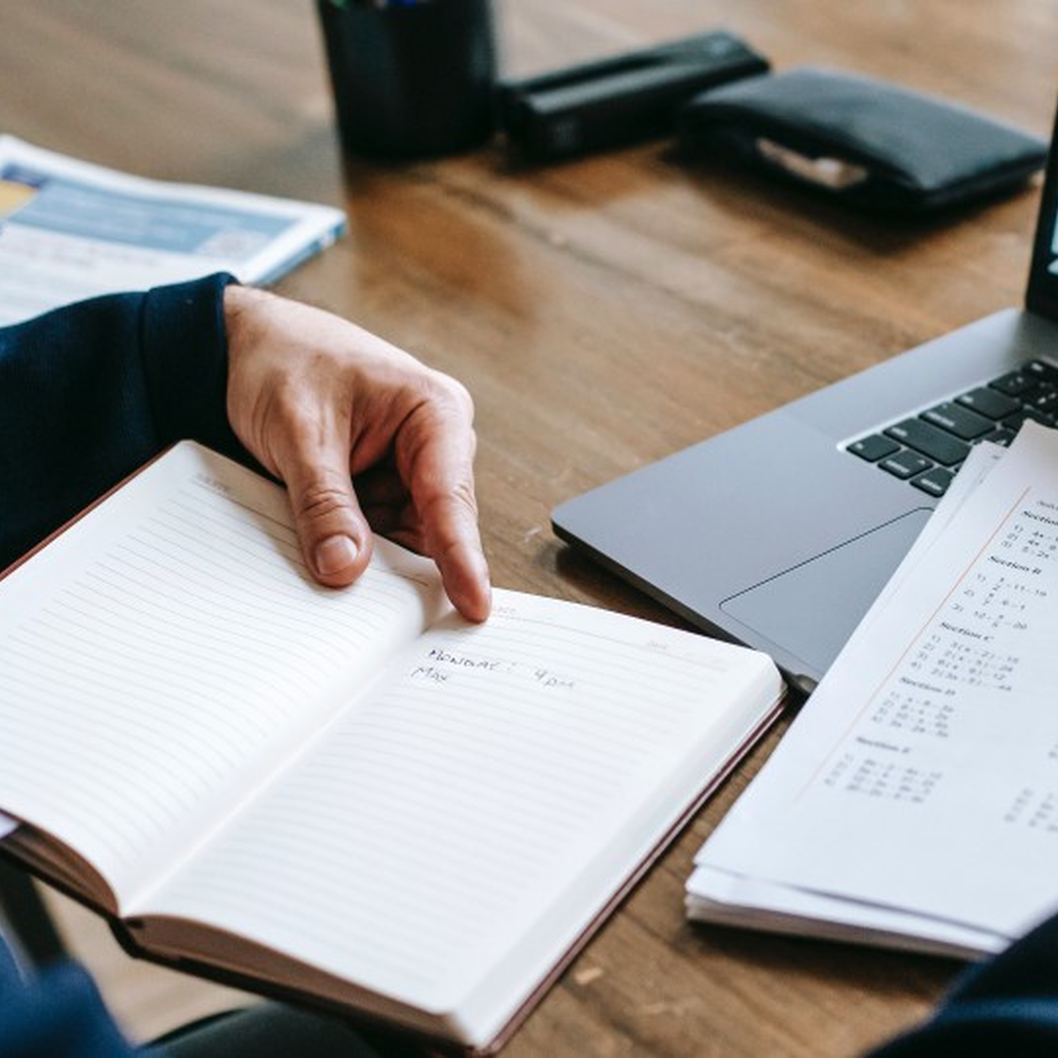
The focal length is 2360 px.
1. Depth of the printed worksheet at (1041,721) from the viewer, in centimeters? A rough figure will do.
68 cm
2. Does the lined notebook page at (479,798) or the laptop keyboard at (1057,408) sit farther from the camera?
the laptop keyboard
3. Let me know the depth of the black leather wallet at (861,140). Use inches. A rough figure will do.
40 in
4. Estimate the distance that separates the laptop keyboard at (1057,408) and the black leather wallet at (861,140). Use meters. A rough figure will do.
0.22 m
